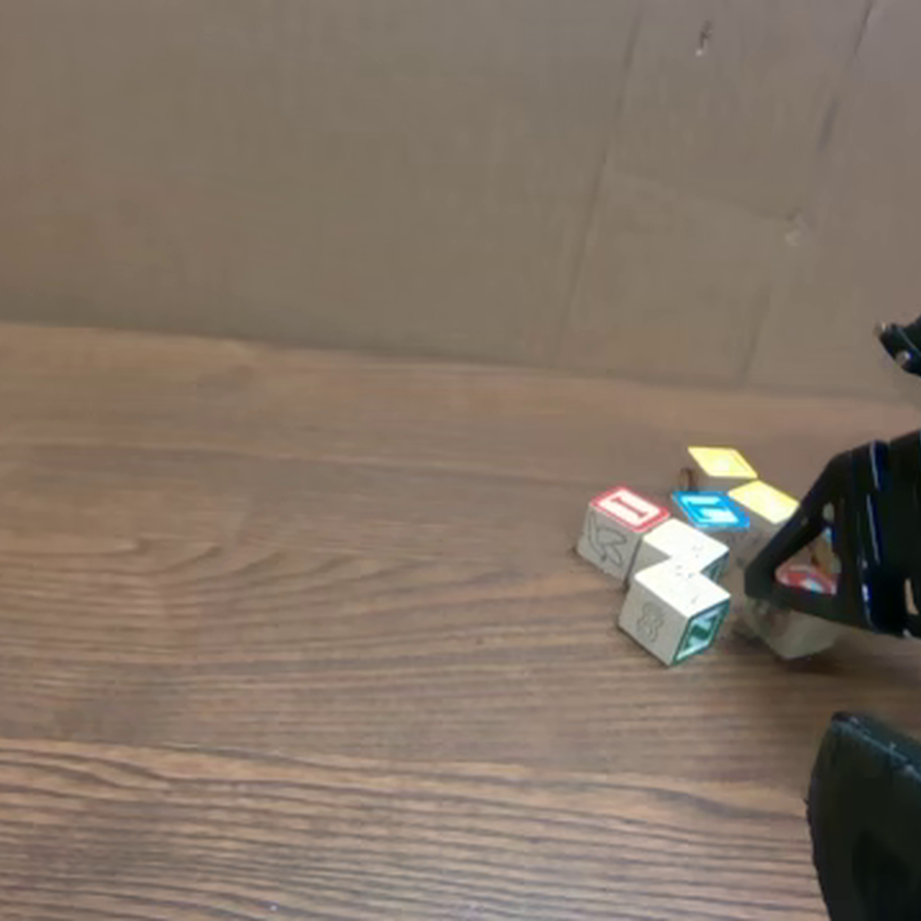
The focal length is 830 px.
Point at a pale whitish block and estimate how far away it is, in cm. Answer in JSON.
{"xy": [676, 605], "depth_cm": 34.9}
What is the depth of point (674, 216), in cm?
57.7
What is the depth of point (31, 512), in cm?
41.1
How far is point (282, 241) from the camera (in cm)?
59.4
